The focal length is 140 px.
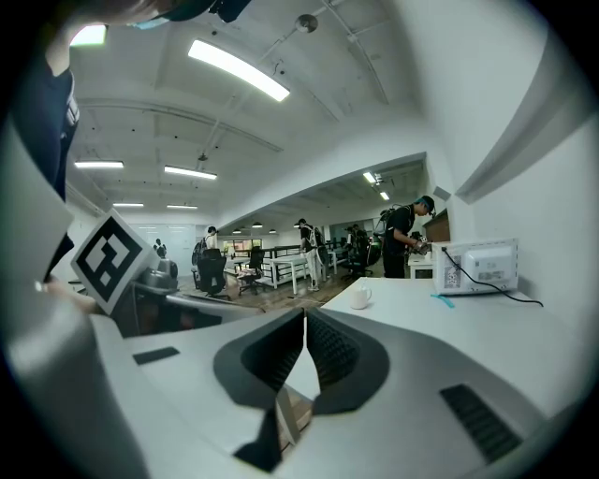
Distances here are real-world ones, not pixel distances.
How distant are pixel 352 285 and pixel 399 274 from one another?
1012mm

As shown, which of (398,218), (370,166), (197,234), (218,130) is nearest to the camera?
(398,218)

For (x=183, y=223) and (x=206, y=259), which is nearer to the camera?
(x=206, y=259)

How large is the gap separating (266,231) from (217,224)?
8.854ft

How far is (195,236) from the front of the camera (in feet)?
17.839

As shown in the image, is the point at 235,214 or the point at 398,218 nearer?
the point at 398,218

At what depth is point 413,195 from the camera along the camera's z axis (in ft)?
14.749

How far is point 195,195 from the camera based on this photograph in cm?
525.7

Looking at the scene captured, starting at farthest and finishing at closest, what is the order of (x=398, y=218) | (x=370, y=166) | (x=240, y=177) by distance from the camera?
(x=240, y=177) > (x=370, y=166) > (x=398, y=218)

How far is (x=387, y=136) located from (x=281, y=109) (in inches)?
74.27

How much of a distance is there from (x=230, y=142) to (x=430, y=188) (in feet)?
15.749

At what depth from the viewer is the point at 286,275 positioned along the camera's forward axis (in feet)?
13.002

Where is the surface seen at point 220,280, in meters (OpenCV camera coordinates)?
(-1.515, 0.768, 2.335)

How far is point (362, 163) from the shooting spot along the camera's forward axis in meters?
1.937

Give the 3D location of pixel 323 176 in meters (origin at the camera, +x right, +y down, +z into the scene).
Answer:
(0.375, -1.128, 2.417)

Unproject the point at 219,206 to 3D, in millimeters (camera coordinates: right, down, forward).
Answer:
(-4042, -1575, 6203)

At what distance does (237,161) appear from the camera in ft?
11.969

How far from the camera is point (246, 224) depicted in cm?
565.0

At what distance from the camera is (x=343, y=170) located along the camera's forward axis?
2151mm

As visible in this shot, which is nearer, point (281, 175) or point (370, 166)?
point (370, 166)

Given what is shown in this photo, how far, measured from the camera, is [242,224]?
558.2cm

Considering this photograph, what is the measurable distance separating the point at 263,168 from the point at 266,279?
3076 millimetres

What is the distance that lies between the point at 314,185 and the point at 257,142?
1673 mm
